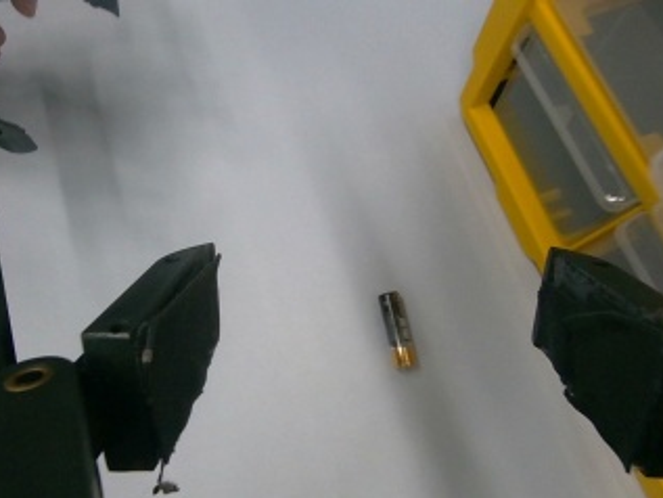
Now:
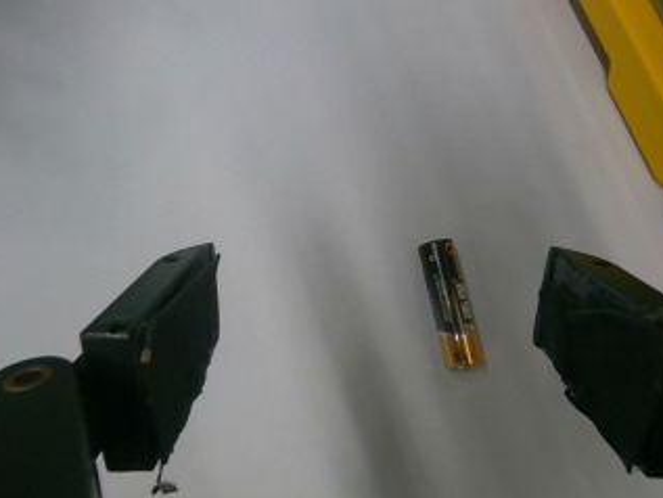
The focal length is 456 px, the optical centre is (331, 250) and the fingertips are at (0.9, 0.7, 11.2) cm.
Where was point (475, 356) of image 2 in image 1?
[412, 361]
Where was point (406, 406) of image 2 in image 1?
[370, 393]
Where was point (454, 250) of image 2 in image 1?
[400, 298]
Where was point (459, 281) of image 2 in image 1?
[401, 316]
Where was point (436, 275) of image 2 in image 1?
[387, 312]
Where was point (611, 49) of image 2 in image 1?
[495, 174]
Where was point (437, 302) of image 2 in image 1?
[388, 328]
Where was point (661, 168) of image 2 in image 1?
[526, 247]
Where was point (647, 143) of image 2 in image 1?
[518, 231]
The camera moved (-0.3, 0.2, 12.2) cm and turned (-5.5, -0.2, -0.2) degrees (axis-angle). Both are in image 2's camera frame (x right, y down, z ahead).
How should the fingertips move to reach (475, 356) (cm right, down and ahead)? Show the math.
Match in image 1: (412, 361)
Lens distortion: small
With the camera's turn undone = (412, 361) rotated by (5.5, 0.2, 0.2) degrees = (412, 316)
Disparity in x = 412 - 475 = -63 px
Pixels from centre = 412 - 331 = 81 px
Depth = (focal length * move right - pixels from centre * move ahead) / disparity = (456 * (-0.3) - 81 * 12.2) / (-63) = (-136.8 - 988.2) / (-63) = -1125 / (-63) = 17.9 cm
Right of the camera = (x - centre x) * depth / focal length = (475 - 331) * 17.9 / 456 = 5.7 cm
Down from the camera = (y - centre y) * depth / focal length = (356 - 250) * 17.9 / 456 = 4.2 cm
Offset = (right, down, depth) - fingertips = (5.7, 4.2, 17.9) - (0.9, 0.7, 11.2) = (4.8, 3.5, 6.7) cm
If I closed now, would that point be between the fingertips? no
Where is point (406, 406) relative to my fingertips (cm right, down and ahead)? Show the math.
Match in image 1: (370, 393)
Lens distortion: small
With the camera's turn undone = (370, 393) rotated by (5.5, 0.2, 0.2) degrees = (370, 346)
Disparity in y = 346 - 406 = -60 px
Pixels from centre = 346 - 250 = 96 px
Depth = (focal length * move down - pixels from centre * move ahead) / disparity = (456 * 0.2 - 96 * 12.2) / (-60) = (91.2 - 1171.2) / (-60) = -1080 / (-60) = 18.0 cm
Right of the camera = (x - centre x) * depth / focal length = (406 - 331) * 18.0 / 456 = 3.0 cm
Down from the camera = (y - centre y) * depth / focal length = (406 - 250) * 18.0 / 456 = 6.2 cm
Offset = (right, down, depth) - fingertips = (3.0, 6.2, 18.0) - (0.9, 0.7, 11.2) = (2.1, 5.5, 6.8) cm
If I closed now, would that point be between the fingertips? no
